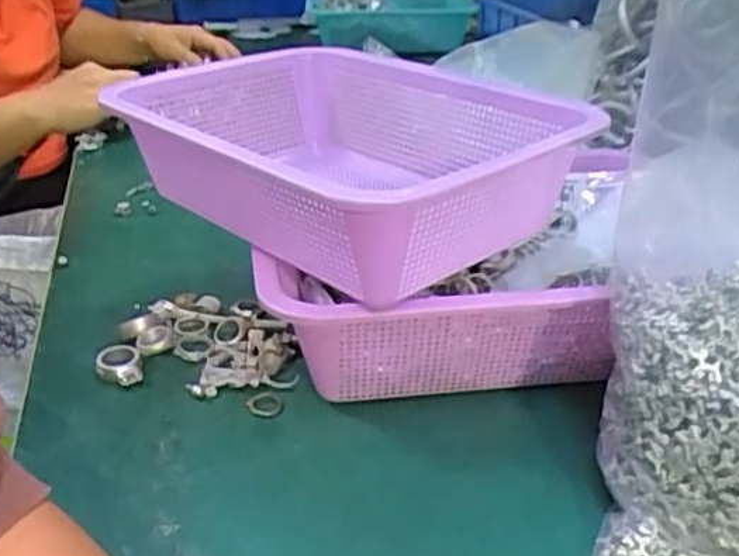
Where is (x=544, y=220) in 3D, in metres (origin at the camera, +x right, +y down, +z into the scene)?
(0.099, -0.033, 0.443)

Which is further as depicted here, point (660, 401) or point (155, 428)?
point (155, 428)

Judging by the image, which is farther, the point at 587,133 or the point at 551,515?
the point at 587,133

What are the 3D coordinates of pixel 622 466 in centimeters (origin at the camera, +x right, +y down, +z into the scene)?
(11.8, 8.8, 36.7)

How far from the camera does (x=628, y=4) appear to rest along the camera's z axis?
65.7 cm

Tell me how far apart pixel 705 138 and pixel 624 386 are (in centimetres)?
30.3

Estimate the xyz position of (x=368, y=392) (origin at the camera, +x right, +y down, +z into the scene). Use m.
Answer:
(-0.001, 0.065, 0.444)

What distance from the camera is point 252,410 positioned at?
444 mm

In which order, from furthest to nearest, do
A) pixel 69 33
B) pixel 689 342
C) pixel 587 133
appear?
pixel 69 33
pixel 587 133
pixel 689 342

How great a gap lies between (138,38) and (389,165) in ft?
1.969

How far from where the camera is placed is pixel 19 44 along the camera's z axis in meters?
0.945

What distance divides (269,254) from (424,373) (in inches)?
4.36

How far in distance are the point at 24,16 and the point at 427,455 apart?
2.641ft

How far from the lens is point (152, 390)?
1.513 feet

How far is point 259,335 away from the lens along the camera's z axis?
499 mm

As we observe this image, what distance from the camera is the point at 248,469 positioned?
407mm

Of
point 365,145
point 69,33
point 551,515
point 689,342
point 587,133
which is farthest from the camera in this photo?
point 69,33

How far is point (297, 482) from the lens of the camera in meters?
0.401

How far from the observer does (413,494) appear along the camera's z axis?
1.292 ft

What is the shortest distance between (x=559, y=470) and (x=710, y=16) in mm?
392

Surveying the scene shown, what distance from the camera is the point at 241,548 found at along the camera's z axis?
357 mm

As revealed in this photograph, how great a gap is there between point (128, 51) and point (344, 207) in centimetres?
77.9

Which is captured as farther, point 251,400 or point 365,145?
point 365,145
